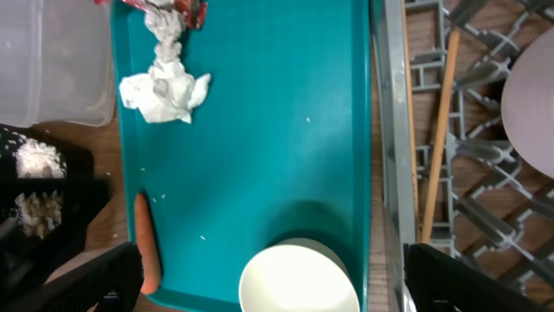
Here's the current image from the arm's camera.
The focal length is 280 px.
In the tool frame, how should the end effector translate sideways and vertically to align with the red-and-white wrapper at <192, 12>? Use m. 0.092 metres to the left; 0.086 metres up
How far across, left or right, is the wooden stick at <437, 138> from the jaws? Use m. 0.137 metres to the right
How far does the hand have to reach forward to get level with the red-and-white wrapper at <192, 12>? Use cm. 27.0 centimetres
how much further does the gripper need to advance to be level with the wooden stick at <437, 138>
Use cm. 15.0 centimetres
